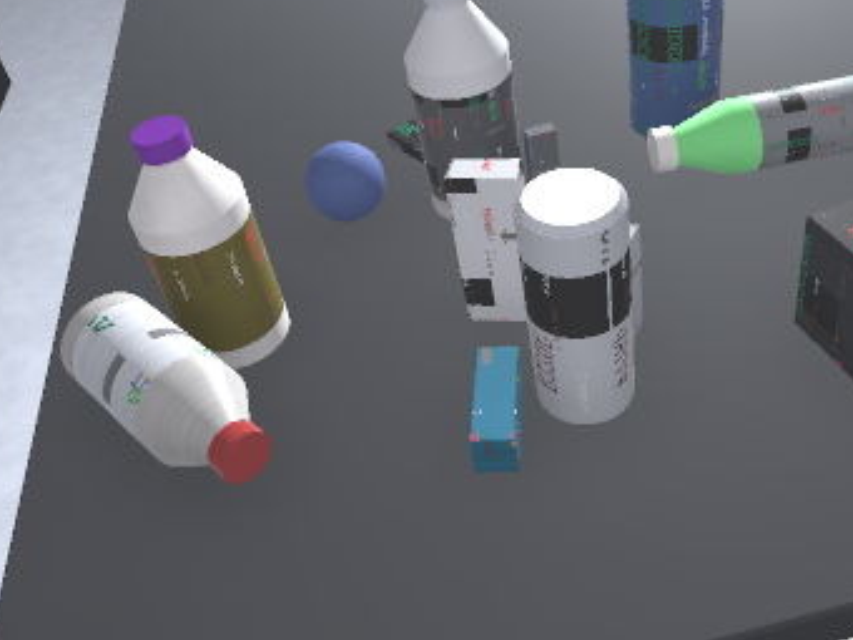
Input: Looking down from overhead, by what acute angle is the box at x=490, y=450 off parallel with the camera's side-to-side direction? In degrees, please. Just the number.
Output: 84
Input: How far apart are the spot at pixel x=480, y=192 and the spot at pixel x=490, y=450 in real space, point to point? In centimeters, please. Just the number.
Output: 13.8
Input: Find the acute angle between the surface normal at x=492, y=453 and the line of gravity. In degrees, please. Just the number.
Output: 88
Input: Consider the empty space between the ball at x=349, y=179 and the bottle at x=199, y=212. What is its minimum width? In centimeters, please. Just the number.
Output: 7.1
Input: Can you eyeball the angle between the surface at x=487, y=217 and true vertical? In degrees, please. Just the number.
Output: 0
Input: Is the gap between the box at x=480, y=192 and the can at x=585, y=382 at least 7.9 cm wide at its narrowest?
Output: no
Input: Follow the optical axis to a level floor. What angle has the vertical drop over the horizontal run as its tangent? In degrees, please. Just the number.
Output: 42
